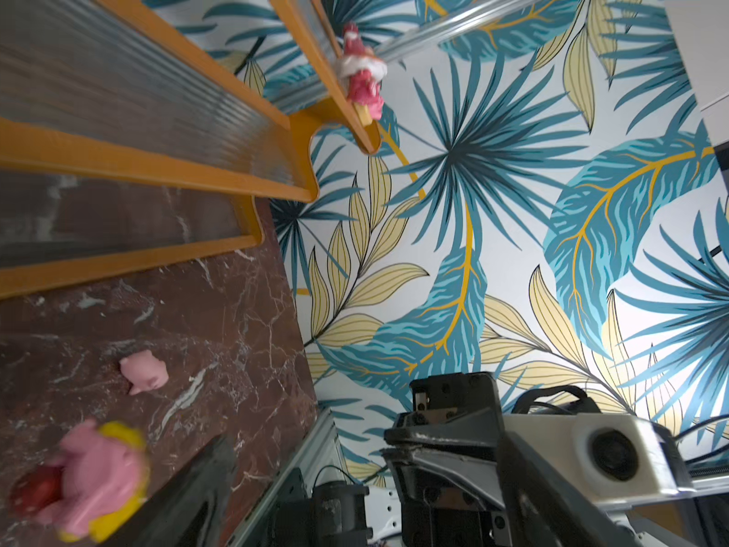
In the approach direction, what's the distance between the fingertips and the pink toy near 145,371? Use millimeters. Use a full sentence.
The pink toy near 145,371 lies ahead of the gripper tips, along the gripper axis, by 181mm.

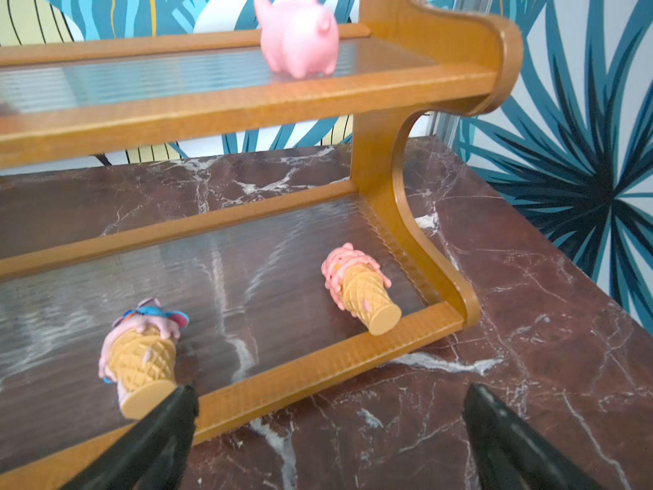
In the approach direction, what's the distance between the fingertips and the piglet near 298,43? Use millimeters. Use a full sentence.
The piglet near 298,43 lies ahead of the gripper tips, along the gripper axis, by 83mm.

